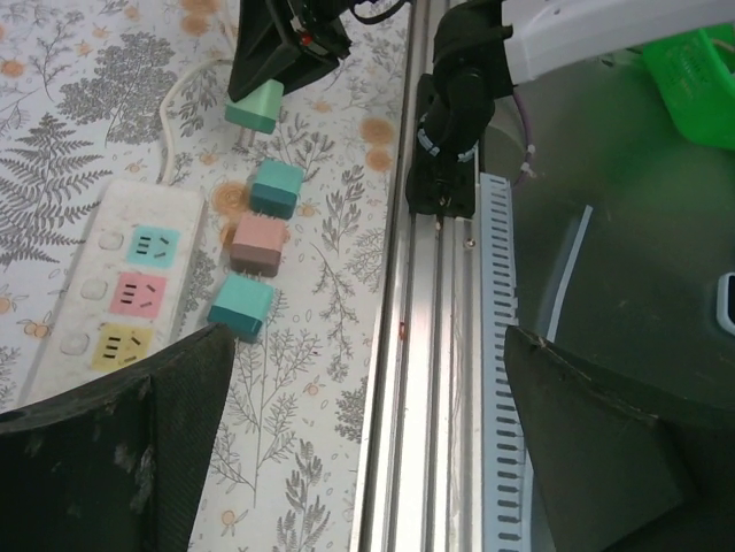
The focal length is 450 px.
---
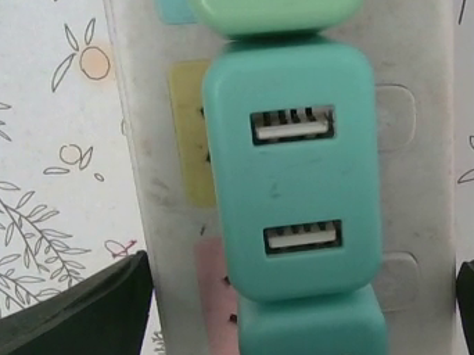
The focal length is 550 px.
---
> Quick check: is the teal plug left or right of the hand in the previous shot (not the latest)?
left
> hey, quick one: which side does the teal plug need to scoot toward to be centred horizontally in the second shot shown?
left
